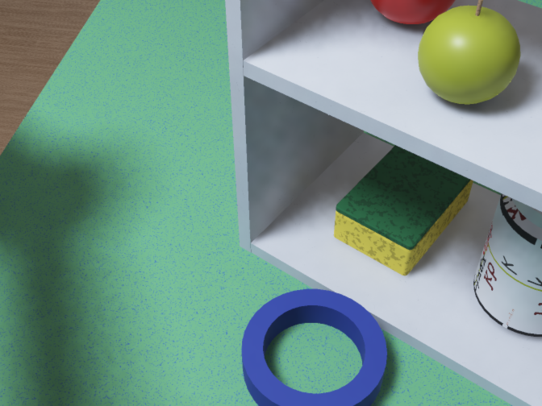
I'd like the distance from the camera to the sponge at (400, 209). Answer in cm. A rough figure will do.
59
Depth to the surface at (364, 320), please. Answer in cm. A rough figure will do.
54
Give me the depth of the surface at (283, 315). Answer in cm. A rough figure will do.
55
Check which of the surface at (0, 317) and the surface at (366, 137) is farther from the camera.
surface at (366, 137)
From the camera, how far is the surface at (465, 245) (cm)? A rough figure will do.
61
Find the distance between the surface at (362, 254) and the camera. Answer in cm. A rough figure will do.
60
